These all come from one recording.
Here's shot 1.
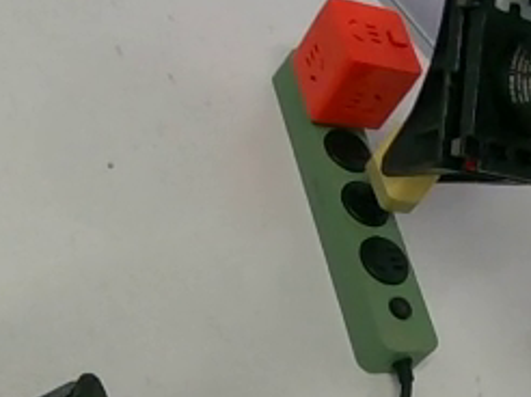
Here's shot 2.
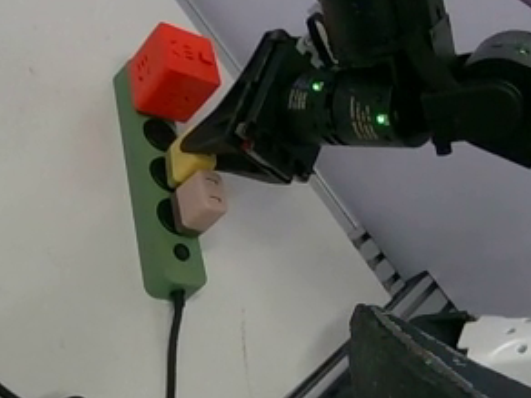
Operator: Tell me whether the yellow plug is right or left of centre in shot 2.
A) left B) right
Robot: A
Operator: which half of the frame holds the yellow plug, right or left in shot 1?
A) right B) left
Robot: A
